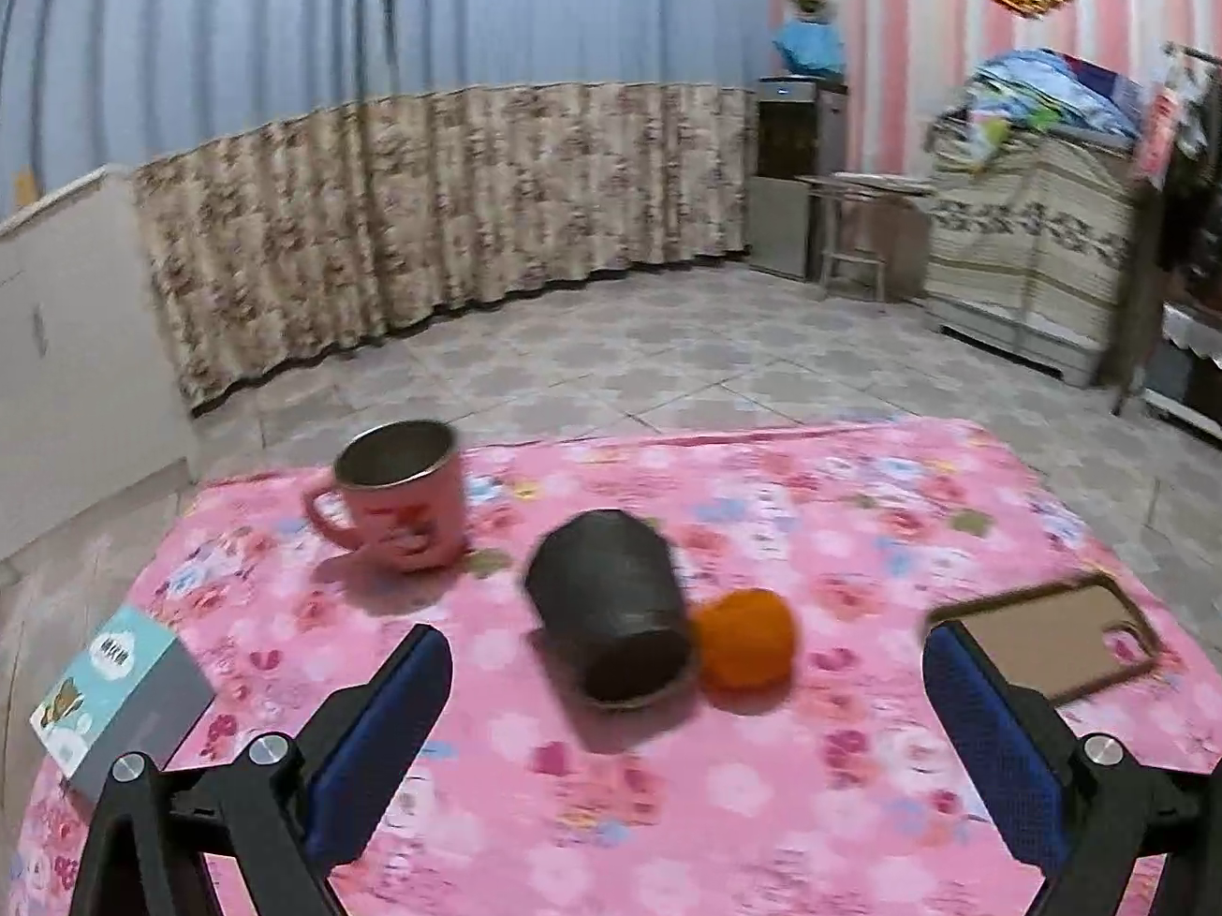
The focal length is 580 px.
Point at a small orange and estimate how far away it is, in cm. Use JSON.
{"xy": [743, 634], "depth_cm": 23.5}
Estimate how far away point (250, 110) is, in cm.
124.9
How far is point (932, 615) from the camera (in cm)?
27.5
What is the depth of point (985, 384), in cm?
168.0
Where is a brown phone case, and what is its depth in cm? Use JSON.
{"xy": [1045, 634], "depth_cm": 26.1}
